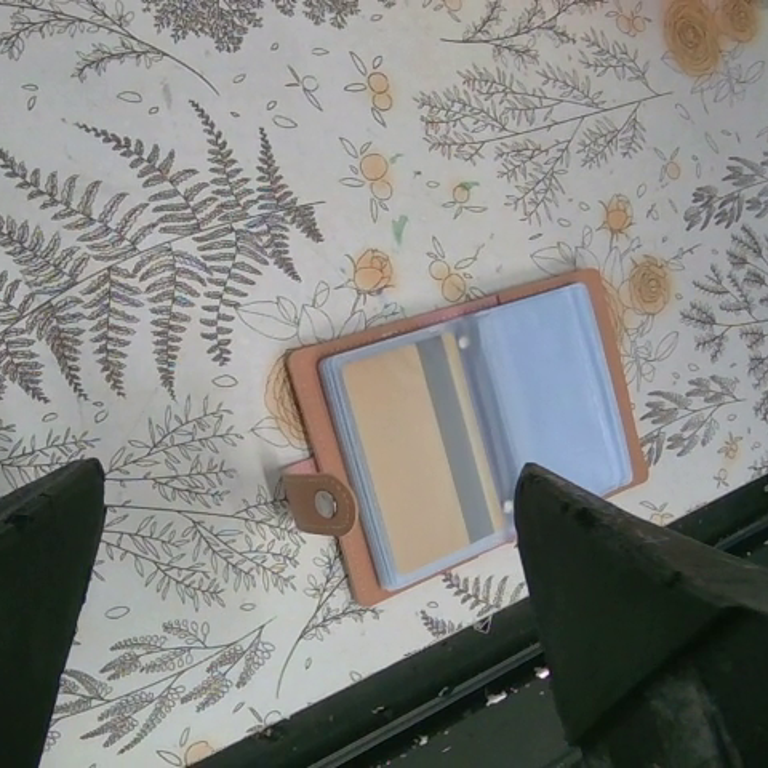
| distance, fingertips to the card holder at pixel x=448, y=396 | 14.4 centimetres. |
